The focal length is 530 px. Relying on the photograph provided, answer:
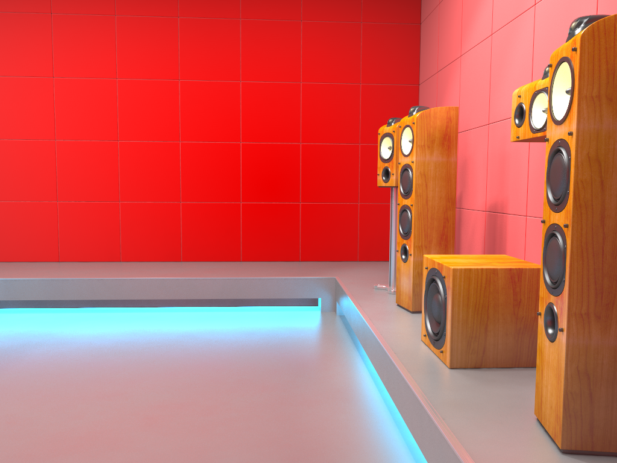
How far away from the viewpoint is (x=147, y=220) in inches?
175

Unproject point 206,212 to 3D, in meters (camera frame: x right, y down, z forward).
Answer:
(-0.86, -0.16, 4.48)

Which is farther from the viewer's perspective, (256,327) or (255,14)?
(255,14)

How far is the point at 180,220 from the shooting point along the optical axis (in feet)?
14.7

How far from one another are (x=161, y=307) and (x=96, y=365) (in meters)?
1.26

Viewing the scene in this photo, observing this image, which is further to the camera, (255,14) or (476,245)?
(255,14)

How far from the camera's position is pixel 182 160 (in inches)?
174

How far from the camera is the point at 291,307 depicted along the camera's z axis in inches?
156

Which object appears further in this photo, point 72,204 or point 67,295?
point 72,204

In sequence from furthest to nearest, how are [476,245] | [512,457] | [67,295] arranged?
[67,295] → [476,245] → [512,457]

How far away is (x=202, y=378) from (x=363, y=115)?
2.79 meters

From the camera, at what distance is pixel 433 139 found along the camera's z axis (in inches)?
105

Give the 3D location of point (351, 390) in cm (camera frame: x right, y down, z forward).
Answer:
(19, 70, 233)

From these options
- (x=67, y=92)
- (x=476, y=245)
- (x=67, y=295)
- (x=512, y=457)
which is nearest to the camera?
(x=512, y=457)

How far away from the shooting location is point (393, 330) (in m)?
2.39

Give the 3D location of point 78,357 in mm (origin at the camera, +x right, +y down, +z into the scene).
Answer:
(-1192, 650, 2763)

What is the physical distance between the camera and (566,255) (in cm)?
126

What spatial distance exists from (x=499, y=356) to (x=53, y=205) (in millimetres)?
3791

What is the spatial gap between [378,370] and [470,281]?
618 mm

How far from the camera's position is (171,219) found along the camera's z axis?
4463 mm

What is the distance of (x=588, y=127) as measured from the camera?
1217 millimetres

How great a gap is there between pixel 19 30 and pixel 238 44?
1739 mm

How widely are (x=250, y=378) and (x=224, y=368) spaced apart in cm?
20
